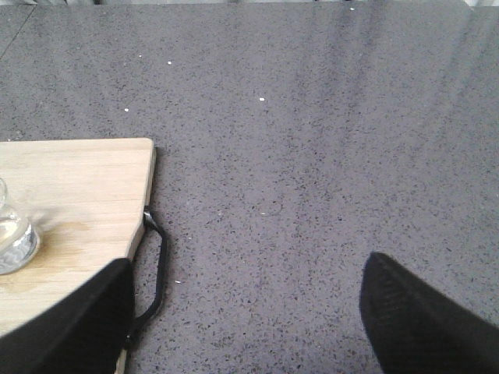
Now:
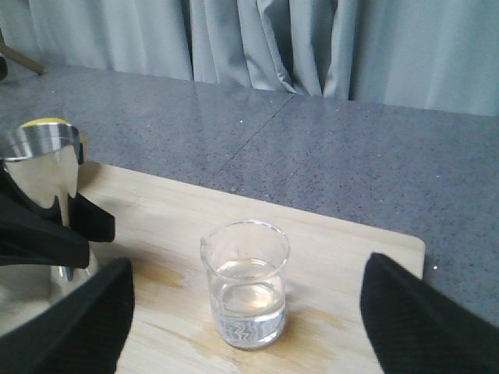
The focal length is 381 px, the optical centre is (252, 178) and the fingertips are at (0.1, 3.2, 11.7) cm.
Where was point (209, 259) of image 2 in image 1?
out of view
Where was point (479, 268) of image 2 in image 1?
[198, 147]
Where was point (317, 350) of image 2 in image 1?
[68, 251]
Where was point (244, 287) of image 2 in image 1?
out of view
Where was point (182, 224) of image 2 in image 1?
out of view
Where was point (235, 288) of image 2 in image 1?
out of view
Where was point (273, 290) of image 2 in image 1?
[17, 220]
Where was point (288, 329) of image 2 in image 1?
[44, 245]
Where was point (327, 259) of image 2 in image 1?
[74, 178]
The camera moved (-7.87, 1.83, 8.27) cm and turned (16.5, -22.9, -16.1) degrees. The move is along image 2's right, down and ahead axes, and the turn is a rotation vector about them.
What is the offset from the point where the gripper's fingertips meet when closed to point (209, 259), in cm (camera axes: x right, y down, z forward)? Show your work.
Same point in image 1: out of view, so can't triangulate
Depth ≈ 21.8 cm
Right of the camera = (x - centre x) * depth / focal length = (209 - 252) * 21.8 / 381 = -2.5 cm
Down from the camera = (y - centre y) * depth / focal length = (259 - 178) * 21.8 / 381 = 4.6 cm
From the fingertips = (right, down, depth) - fingertips = (-2.5, 4.6, 21.8) - (0.1, 3.2, 11.7) = (-2.6, 1.4, 10.1) cm
Between the fingers? no
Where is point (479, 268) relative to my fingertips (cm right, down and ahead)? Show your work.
Same point in image 1: (198, 147)
Lens distortion: small
Without the rotation = (198, 147) rotated by (-16.5, 22.9, 16.1) degrees = (347, 266)
Shift in x = 347 - 479 = -132 px
Pixels from centre = 347 - 252 = 95 px
Depth = (focal length * move right - pixels from centre * move ahead) / shift = (381 * (-7.87) - 95 * 8.27) / (-132) = (-2998.47 - 785.65) / (-132) = -3784.12 / (-132) = 28.7 cm
Right of the camera ≈ 16.9 cm
Down from the camera ≈ 6.7 cm
From the fingertips = (right, down, depth) - fingertips = (16.9, 6.7, 28.7) - (0.1, 3.2, 11.7) = (16.8, 3.5, 17.0) cm
Between the fingers? no
